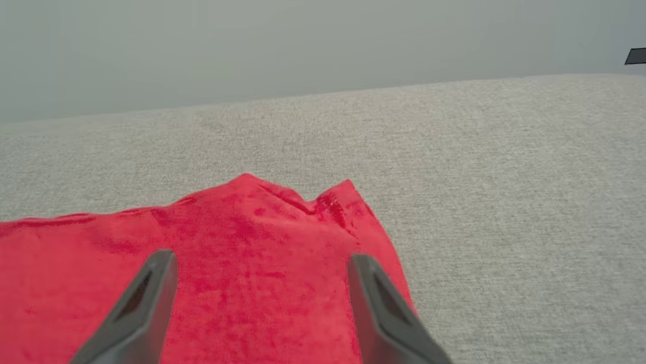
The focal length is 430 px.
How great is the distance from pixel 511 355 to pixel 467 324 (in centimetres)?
1.8

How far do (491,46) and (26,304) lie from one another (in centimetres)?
56.1

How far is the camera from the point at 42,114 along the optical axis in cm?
57.9

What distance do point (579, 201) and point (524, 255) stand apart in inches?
2.14

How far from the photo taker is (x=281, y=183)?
0.801 feet

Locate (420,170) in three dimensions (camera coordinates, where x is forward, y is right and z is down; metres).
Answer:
(0.256, 0.054, -0.006)

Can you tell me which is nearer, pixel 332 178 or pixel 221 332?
pixel 221 332

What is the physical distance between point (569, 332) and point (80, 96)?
2.012 ft

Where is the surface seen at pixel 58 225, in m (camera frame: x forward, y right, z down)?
(0.209, -0.142, 0.022)

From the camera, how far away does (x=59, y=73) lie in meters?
0.547

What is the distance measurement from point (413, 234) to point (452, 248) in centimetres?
1.8

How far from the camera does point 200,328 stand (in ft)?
0.522

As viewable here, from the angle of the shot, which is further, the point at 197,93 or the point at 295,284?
the point at 197,93

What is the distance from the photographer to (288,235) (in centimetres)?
19.0

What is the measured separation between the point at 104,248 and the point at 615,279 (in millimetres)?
227

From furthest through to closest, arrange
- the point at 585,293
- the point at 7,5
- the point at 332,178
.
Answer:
the point at 7,5 → the point at 332,178 → the point at 585,293

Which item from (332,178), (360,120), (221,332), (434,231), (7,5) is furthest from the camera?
(7,5)

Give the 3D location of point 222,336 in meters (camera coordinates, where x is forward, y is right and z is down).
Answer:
(0.156, -0.038, 0.059)

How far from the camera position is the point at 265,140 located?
0.291 metres

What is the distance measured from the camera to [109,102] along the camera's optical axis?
57.6 cm

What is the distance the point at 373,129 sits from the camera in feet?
0.985

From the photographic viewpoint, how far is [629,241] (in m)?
0.212

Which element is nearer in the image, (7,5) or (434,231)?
(434,231)
